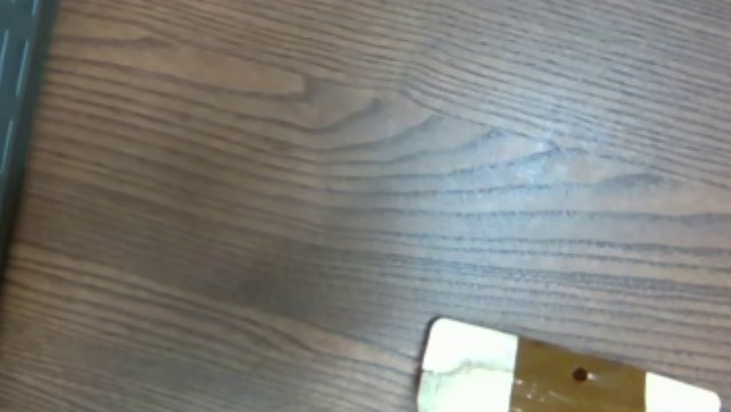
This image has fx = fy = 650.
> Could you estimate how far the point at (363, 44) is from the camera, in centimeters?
32.7 centimeters
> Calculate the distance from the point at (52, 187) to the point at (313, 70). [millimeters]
148 millimeters
